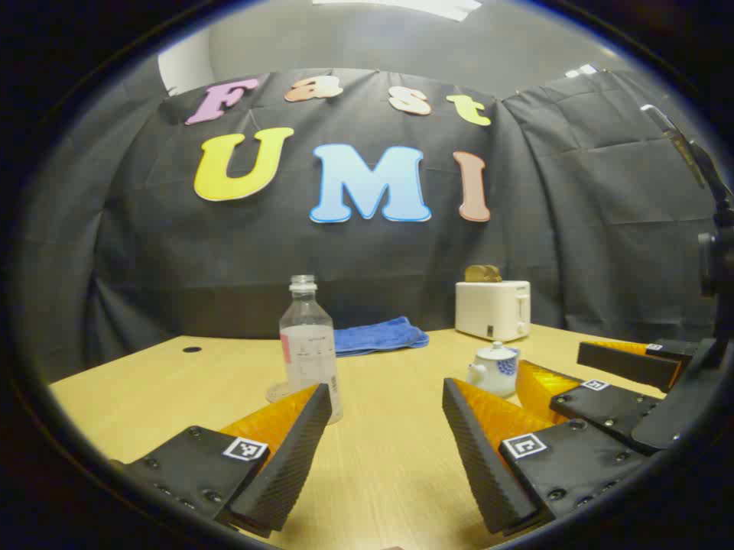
### How far into the scene is the wooden table at pixel (387,459), counting from the camera?
178 mm.

### Camera-to-folded blue towel at pixel (381,334) range?
643 mm.

### Estimate the camera's range to the white toaster at pixel (493,308).
558 mm.

### Tell me how far into the scene the white teapot at pixel (495,368) sits, measured from the camera.
278 mm.

### Quick one: the point at (202,342) or the point at (527,383), which is farther out from the camera?
The point at (202,342).

